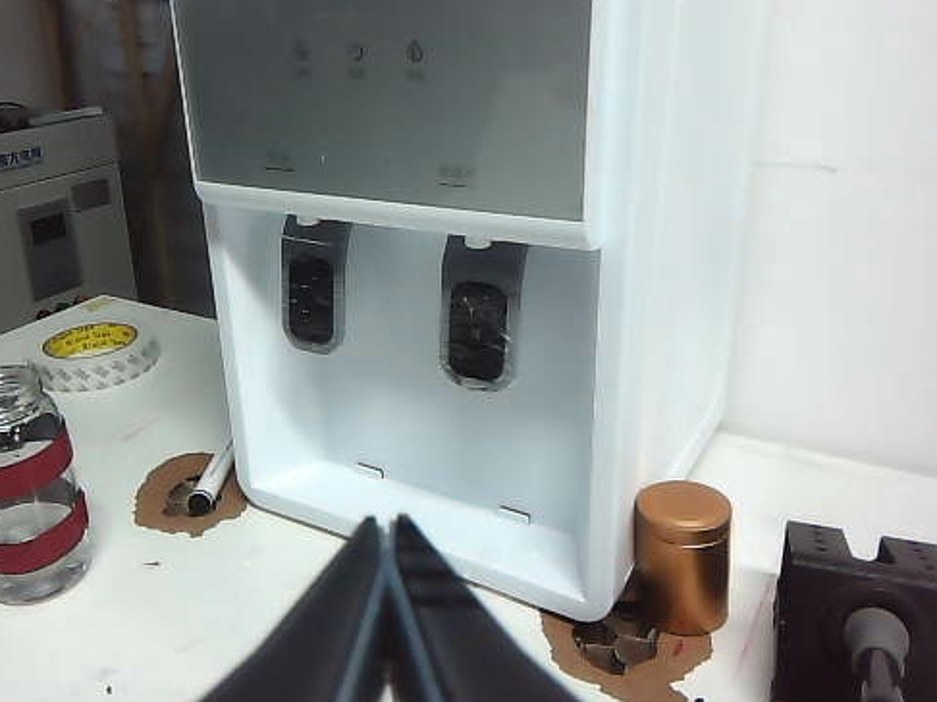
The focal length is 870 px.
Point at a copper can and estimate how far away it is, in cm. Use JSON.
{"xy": [681, 558], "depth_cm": 44.1}
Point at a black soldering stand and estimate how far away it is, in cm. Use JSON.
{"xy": [870, 639], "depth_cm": 34.4}
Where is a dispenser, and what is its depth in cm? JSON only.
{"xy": [455, 193], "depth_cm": 39.6}
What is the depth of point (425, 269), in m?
0.48
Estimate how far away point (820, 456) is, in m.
0.61
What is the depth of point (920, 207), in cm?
53.0
